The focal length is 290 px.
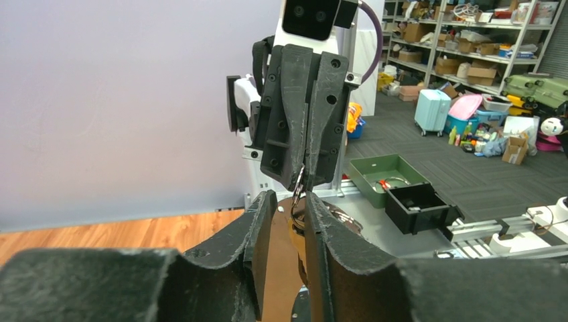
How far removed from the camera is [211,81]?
744 mm

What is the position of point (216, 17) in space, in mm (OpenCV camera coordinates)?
(-172, -344, 677)

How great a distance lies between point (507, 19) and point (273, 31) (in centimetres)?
445.0

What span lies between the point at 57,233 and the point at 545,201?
311.0 cm

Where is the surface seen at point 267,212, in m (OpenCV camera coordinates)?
(-0.010, 0.022, 0.133)

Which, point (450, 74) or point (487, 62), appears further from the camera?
point (450, 74)

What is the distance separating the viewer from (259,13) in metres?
0.691

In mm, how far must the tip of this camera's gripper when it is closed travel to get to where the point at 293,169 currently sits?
23

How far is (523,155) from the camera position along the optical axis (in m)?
2.906

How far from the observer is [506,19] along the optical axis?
147.39 inches

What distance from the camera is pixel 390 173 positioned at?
1.021 m

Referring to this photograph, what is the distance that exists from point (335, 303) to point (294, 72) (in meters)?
0.176

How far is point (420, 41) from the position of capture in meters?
5.186

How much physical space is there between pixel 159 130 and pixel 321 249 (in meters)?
0.784

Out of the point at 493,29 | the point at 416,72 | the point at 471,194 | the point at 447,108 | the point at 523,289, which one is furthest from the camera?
the point at 416,72

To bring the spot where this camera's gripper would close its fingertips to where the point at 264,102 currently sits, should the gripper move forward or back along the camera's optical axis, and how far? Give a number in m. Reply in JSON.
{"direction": "forward", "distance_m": 0.082}

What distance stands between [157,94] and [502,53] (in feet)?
15.129

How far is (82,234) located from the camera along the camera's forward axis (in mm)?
751

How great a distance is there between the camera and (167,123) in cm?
77.1

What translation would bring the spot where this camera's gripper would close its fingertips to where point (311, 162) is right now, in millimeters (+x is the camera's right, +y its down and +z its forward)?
(15, -18, 20)

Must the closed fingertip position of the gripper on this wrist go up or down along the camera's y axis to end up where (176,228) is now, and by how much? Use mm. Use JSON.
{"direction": "down", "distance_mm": 157}

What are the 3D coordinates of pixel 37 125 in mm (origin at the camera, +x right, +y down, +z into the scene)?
(-629, -95, 715)

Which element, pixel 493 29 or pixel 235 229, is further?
pixel 493 29

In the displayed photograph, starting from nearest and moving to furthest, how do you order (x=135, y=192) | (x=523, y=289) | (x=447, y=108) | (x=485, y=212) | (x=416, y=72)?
1. (x=523, y=289)
2. (x=135, y=192)
3. (x=485, y=212)
4. (x=447, y=108)
5. (x=416, y=72)

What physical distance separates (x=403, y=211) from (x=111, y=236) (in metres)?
0.755

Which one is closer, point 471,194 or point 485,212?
point 485,212

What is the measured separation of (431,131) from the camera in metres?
3.615
